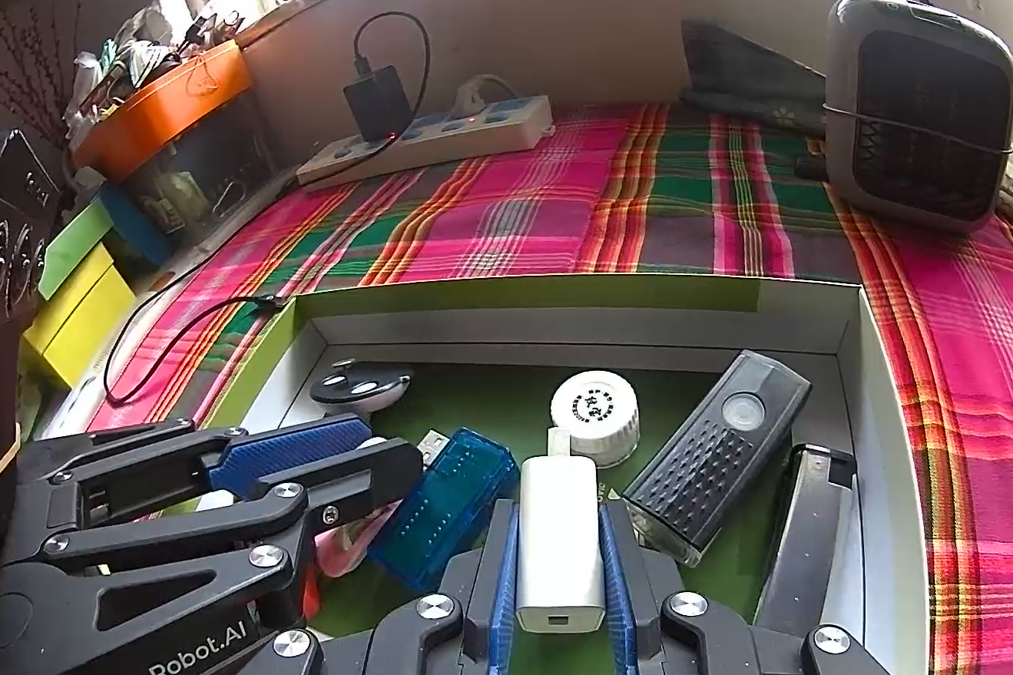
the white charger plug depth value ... 98 mm
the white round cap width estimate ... 24 mm
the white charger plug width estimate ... 18 mm
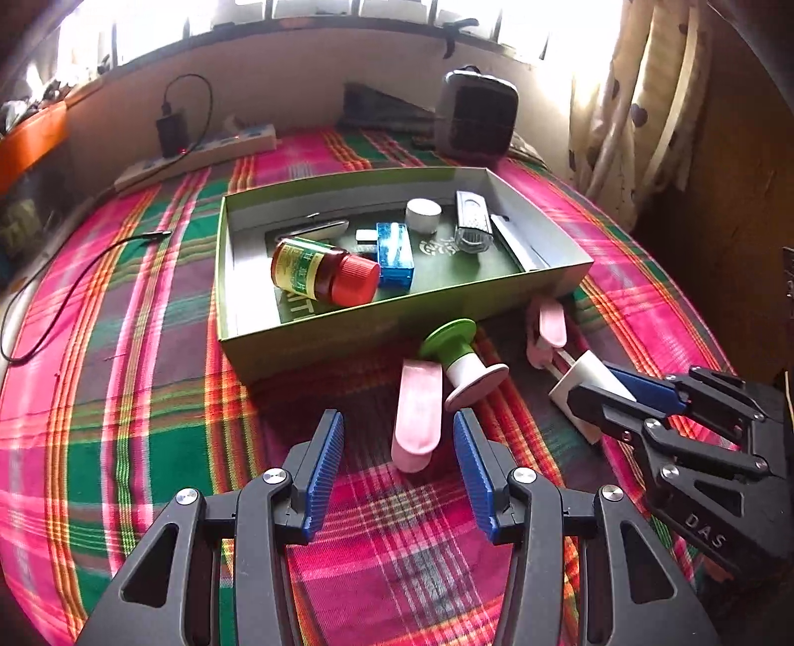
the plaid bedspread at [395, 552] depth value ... 101 mm
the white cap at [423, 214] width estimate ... 26 mm
